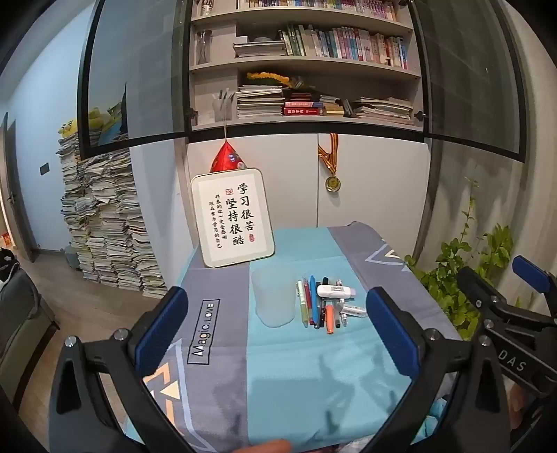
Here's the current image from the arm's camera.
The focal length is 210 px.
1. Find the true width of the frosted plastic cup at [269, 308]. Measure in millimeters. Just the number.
68
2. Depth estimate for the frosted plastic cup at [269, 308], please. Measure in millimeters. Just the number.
336
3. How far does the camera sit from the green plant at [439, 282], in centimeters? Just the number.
54.3
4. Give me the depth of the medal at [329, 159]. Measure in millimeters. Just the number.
778
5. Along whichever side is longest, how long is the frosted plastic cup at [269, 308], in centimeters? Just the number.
11.4
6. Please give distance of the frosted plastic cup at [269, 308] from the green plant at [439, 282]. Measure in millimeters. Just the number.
585
